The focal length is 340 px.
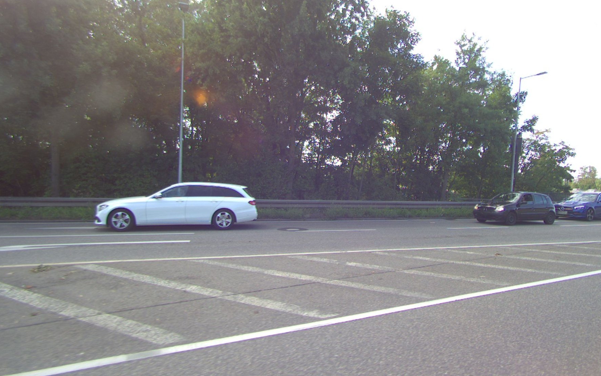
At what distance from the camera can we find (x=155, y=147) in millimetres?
17312

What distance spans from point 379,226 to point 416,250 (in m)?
3.95

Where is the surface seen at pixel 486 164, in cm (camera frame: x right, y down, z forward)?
(1415, -172, 2507)

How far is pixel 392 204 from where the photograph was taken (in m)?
16.3

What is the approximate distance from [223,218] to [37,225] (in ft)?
17.8

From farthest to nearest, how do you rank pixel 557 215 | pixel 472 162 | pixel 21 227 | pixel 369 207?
pixel 472 162 > pixel 557 215 > pixel 369 207 > pixel 21 227

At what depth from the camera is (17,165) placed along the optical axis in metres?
18.1

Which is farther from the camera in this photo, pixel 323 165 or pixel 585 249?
pixel 323 165

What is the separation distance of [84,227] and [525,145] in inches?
1145

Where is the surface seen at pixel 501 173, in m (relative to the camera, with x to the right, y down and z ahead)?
(17.50, -1.18, 28.56)

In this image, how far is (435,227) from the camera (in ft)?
37.9

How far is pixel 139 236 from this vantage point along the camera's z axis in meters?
8.59

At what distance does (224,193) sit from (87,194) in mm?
6167

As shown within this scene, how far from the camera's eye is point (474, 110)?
18.1 m

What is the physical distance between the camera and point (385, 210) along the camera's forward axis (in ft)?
51.3

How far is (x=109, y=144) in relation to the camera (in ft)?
53.6

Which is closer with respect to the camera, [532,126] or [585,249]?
[585,249]

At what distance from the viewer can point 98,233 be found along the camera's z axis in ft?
29.5

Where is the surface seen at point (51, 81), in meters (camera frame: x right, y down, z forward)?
(-9.17, -3.77, 12.62)

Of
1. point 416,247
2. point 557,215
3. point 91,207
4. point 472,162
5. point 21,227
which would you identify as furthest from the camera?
point 472,162

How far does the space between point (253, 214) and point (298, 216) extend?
3.54m

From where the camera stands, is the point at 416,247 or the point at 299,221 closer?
the point at 416,247

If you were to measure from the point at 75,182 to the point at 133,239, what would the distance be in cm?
1036
